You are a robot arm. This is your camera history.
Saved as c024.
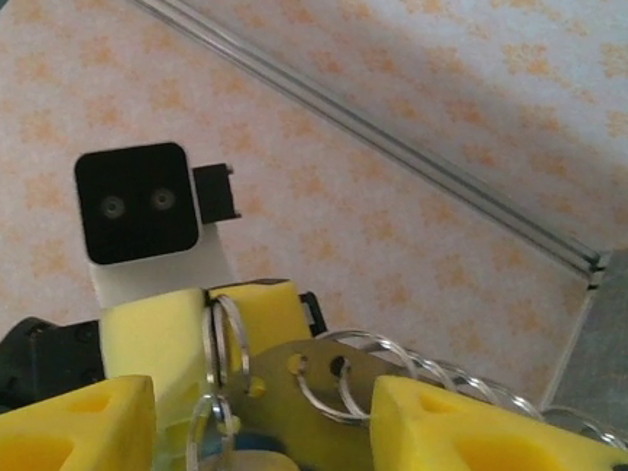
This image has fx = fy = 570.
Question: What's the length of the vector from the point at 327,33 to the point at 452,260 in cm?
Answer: 37.2

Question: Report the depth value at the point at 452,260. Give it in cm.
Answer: 84.6

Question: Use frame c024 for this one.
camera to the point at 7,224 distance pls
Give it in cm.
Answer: 73.7

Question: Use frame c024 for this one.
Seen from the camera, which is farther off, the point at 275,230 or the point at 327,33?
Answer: point at 275,230

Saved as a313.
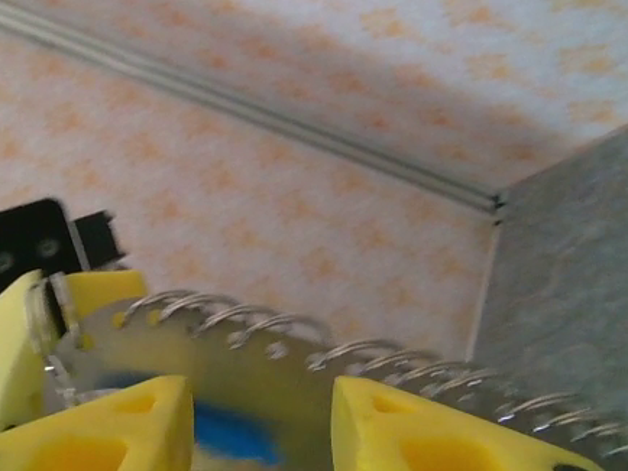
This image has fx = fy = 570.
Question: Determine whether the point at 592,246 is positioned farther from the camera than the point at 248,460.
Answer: Yes

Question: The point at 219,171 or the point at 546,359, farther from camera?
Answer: point at 219,171

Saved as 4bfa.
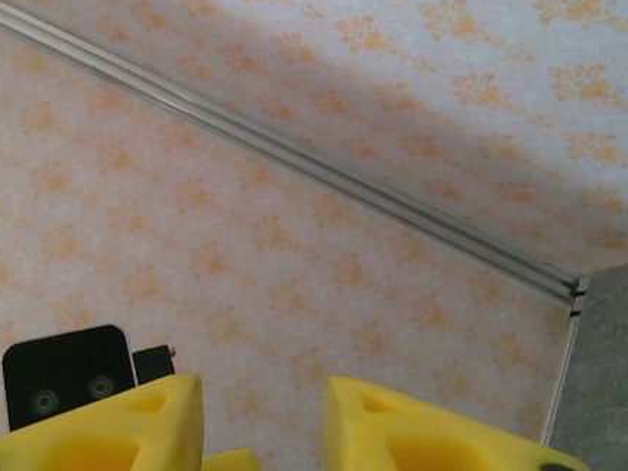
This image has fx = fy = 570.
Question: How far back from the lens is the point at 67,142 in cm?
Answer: 75.8

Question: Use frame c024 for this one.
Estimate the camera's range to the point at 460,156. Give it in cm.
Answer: 80.5

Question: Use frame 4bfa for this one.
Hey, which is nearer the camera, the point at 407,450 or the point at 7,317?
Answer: point at 407,450

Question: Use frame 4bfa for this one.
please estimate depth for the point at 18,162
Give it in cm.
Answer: 73.9

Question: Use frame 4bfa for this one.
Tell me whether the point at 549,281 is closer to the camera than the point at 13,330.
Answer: No

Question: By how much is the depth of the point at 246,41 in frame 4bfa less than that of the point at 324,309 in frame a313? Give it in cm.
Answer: 21.5

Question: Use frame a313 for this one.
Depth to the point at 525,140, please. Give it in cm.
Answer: 73.1

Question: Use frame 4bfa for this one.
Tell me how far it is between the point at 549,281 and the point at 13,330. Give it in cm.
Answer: 72.1

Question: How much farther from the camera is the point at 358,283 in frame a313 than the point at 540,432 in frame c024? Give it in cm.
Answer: 77.7

